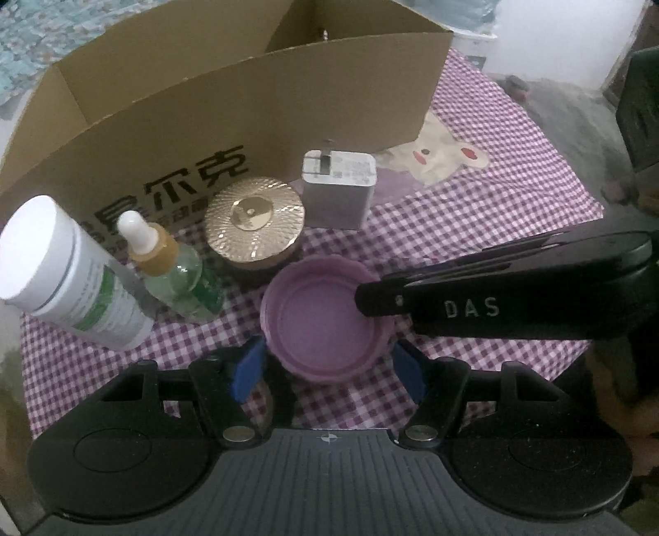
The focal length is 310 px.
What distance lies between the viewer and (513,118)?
0.29 m

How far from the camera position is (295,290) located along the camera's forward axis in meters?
0.16

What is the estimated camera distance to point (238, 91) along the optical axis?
0.13m

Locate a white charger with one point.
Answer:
(340,190)

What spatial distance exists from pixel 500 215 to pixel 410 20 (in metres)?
0.17

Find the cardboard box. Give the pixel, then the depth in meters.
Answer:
[231,103], 0.136 meters

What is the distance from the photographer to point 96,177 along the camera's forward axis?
122 mm

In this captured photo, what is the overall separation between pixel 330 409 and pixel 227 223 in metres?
0.12

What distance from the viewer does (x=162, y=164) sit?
0.473ft

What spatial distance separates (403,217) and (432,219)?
22 millimetres

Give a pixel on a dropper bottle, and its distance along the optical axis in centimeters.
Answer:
(173, 264), 12.4 centimeters

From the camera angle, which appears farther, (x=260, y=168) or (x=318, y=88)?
(x=260, y=168)

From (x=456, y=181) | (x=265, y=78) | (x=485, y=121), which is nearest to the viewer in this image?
(x=265, y=78)

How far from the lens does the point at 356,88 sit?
0.546 ft

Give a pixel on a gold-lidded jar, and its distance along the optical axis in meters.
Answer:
(255,223), 0.157 meters

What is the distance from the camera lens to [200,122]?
136 mm

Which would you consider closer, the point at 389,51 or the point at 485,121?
the point at 389,51

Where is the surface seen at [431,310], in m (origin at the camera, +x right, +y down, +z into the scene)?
(0.034, 0.013, 0.100)

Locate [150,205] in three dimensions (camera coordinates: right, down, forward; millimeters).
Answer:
(-110, -40, 163)

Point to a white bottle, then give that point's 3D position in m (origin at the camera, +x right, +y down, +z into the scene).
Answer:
(70, 268), at (-0.107, -0.001, 0.094)

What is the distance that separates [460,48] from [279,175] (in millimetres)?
980

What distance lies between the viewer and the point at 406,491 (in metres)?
0.04

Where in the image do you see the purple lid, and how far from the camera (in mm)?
[325,322], 155 mm
